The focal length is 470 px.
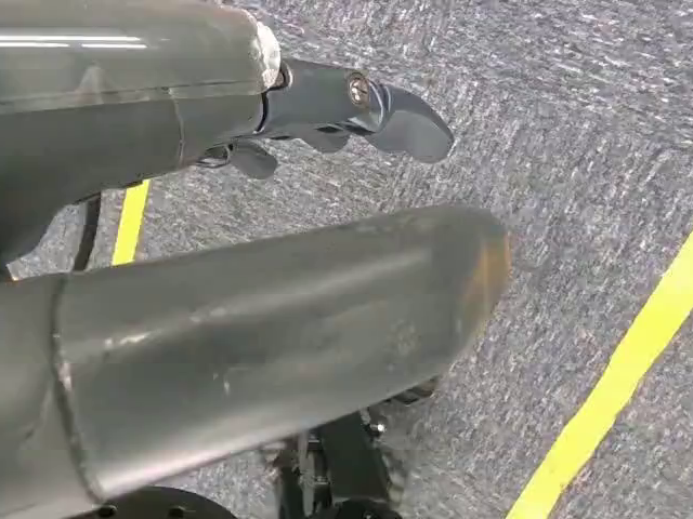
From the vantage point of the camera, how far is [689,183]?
52.9cm

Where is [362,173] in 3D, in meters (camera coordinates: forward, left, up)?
(0.649, -0.021, 0.118)

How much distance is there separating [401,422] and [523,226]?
1.144 feet

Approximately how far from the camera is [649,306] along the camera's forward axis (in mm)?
572

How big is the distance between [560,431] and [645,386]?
12.3cm

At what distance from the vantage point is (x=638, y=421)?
609mm

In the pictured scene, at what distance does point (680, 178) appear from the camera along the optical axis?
53.0 cm

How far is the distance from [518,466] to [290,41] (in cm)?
67.8

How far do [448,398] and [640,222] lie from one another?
338mm

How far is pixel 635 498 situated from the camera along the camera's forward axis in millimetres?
635

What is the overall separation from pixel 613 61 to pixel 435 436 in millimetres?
542

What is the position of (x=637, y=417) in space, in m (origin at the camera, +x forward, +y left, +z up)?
(0.608, -0.368, -0.201)

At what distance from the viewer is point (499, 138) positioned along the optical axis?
58.0cm

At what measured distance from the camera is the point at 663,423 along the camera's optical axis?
600mm

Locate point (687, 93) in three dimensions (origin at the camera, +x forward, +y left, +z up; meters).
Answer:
(0.510, -0.358, 0.175)

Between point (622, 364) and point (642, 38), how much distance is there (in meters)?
0.378

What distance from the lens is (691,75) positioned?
50.5cm

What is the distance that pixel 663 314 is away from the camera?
1.868 ft
